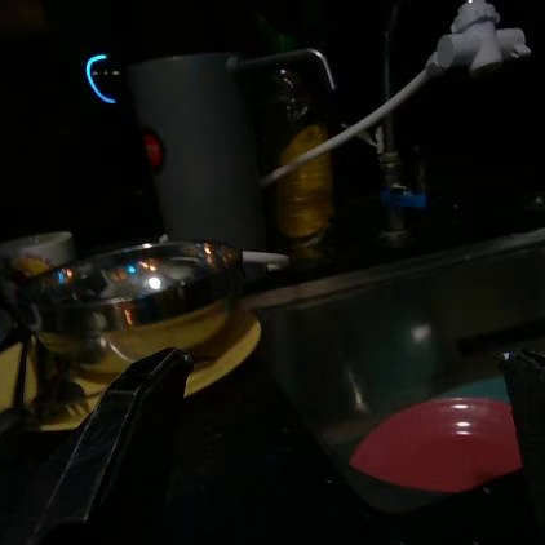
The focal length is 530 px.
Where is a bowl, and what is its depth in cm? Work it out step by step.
Pixel: (110, 309)
Endpoints: (37, 336), (240, 272)
Size in the image = √((240 - 37)² + (336 - 272)²) = 213 px
Real size ≈ 14.6 cm
Depth = focal length × real size / size in the image = 530 × 14.6 / 213 = 36.3 cm
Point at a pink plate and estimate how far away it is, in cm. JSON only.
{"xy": [446, 444], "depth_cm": 48.8}
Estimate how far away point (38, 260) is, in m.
0.53
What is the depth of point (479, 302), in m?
0.67
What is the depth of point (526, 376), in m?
0.10
